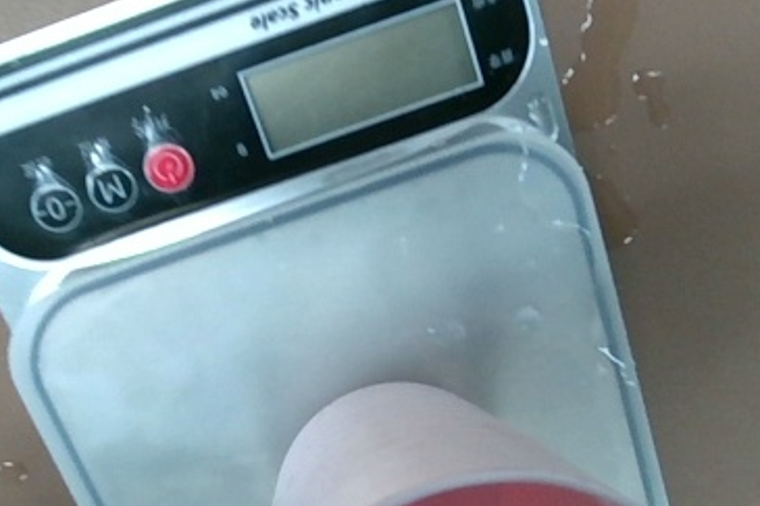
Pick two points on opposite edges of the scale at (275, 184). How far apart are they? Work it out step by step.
True size ~ 14.2 cm
Edges: (10, 352), (590, 196)
Size in pixels = sqrt((590 - 10)**2 + (352 - 196)**2) = 601 px
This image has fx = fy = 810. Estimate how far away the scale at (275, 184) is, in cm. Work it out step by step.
Depth = focal length * true size / size in pixels = 810 * 14.2 / 601 = 19.1 cm
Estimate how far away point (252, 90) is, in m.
0.191
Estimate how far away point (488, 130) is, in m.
0.188
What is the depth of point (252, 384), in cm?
19.7
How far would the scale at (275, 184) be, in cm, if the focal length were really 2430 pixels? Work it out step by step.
Depth = focal length * true size / size in pixels = 2430 * 14.2 / 601 = 57.4 cm
